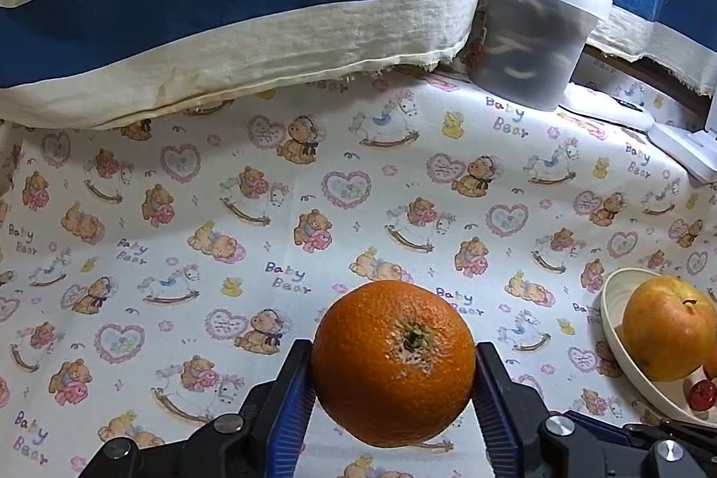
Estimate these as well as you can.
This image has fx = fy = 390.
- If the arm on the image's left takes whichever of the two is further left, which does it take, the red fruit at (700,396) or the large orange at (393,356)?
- The large orange
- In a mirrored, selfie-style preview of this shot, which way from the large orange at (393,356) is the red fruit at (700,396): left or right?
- Left
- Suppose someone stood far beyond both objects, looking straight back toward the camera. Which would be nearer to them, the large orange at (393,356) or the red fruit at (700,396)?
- The red fruit
